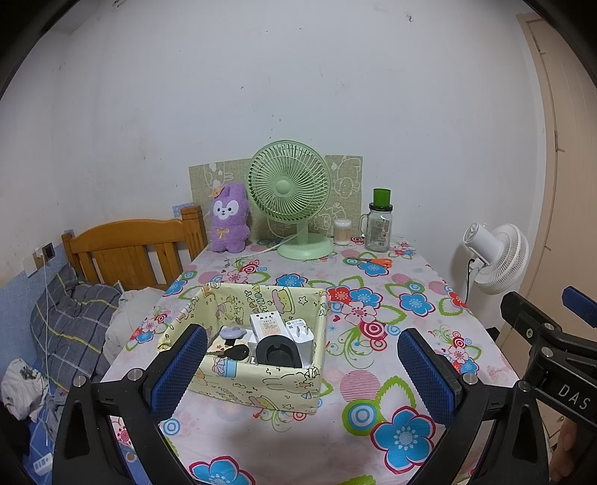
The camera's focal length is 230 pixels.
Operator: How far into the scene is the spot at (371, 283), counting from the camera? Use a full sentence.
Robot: The distance from the camera to the spot at (371, 283) is 52.5 cm.
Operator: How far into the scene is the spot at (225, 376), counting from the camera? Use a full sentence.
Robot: The distance from the camera to the spot at (225, 376) is 21.7 cm.
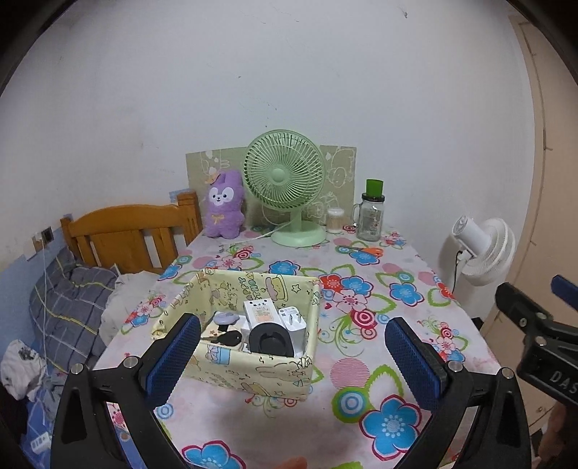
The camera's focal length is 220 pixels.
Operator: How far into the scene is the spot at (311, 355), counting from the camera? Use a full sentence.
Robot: The distance from the camera to the spot at (311, 355) is 20.7 cm.
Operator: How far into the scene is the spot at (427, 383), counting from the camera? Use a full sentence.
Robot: The distance from the camera to the spot at (427, 383) is 6.2 cm.
